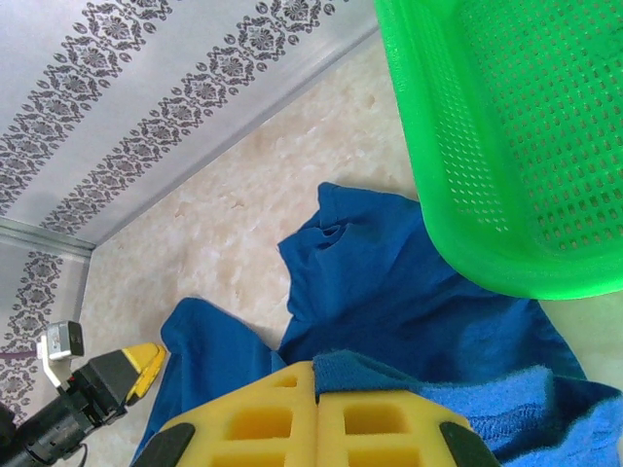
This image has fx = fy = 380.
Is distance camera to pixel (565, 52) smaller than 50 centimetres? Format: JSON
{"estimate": true}
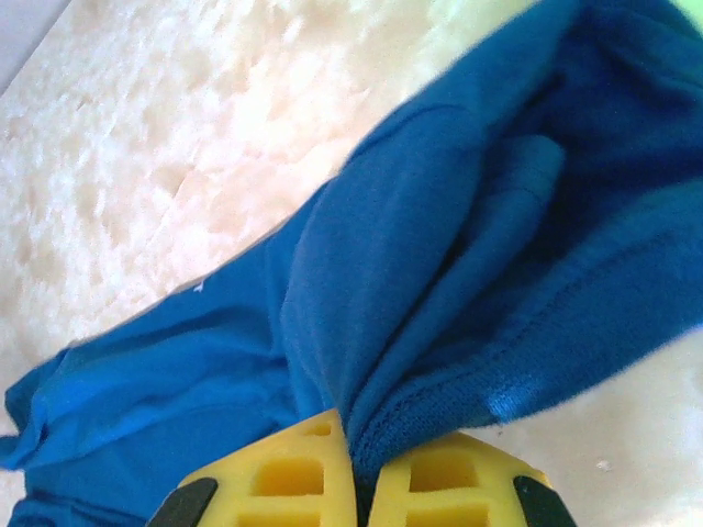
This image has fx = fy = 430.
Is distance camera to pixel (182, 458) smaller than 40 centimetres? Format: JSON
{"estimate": true}
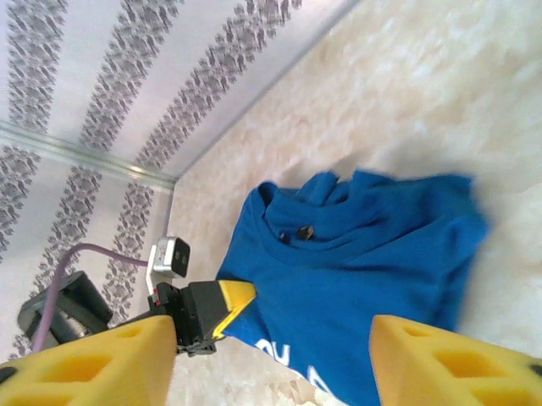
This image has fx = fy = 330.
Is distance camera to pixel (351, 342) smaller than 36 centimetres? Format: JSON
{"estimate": true}
